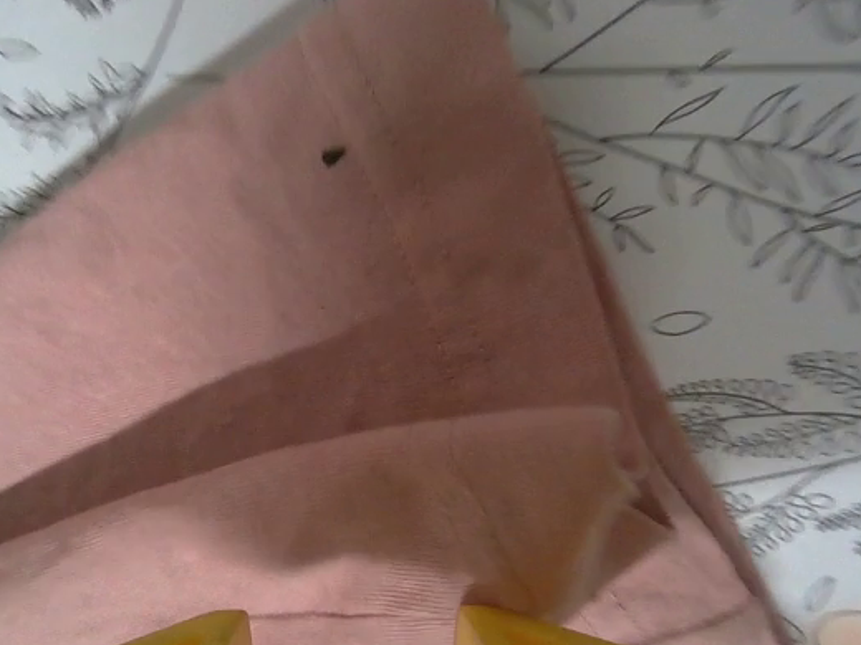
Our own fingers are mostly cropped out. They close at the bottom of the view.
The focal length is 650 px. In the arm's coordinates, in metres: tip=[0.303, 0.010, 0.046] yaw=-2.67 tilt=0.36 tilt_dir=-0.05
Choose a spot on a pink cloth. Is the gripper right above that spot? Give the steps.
Pink cloth: at (343, 401)
Going straight down, the gripper lands at: (380, 586)
Error right in the picture ≈ -0.011 m
Error up in the picture ≈ 0.027 m
Picture right, in the arm's axes = (cos(yaw), sin(yaw)) = (cos(-2.67), sin(-2.67)) = (-0.891, -0.454)
Picture up, in the arm's axes = (-sin(yaw), cos(yaw)) = (0.454, -0.891)
Move = error right × picture right + error up × picture up = -0.011 × (-0.891, -0.454) + 0.027 × (0.454, -0.891) = (0.022, -0.019) m
New position = tip + move = (0.303, 0.010) + (0.022, -0.019) = (0.325, -0.009) m
Length of the move = √(0.022² + (-0.019)²) = 0.029 m
Lined up (within 0.02 m)? 0.029 ≥ 0.02, so no
